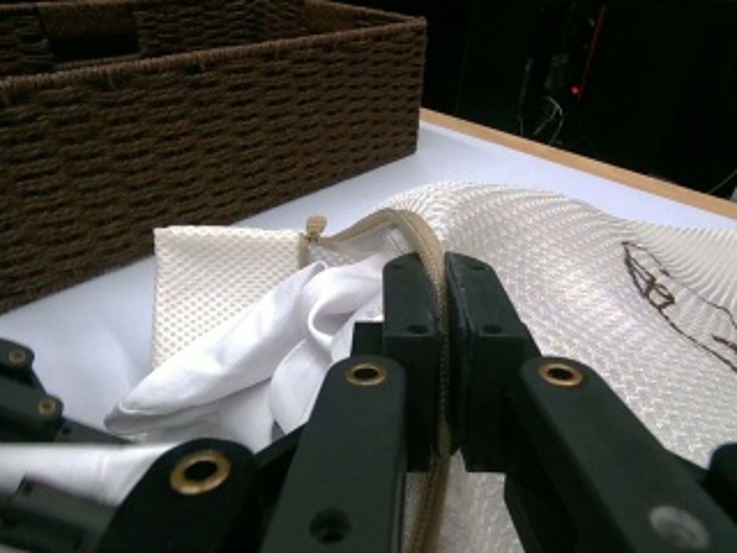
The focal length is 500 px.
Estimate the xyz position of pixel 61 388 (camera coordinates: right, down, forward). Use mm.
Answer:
(-151, 55, 252)

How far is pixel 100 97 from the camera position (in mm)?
282

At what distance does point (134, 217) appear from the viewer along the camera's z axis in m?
0.322

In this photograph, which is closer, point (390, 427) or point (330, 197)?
point (390, 427)

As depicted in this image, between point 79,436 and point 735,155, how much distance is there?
5.759 ft

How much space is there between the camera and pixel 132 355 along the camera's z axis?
0.269m

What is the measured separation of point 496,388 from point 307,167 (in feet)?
1.141

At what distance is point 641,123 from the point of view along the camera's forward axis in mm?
1526

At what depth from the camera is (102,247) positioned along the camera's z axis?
31.6cm

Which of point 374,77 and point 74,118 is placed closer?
point 74,118

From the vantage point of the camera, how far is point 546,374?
70 mm

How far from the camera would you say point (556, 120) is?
1.756 meters

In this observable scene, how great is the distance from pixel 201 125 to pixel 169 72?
0.037 metres

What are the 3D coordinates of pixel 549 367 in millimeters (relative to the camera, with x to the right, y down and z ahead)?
(26, 13, 72)

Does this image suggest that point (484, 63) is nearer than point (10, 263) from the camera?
No

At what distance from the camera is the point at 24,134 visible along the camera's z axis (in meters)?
0.268

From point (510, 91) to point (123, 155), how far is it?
4.931 ft

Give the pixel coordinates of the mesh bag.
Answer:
(620,312)
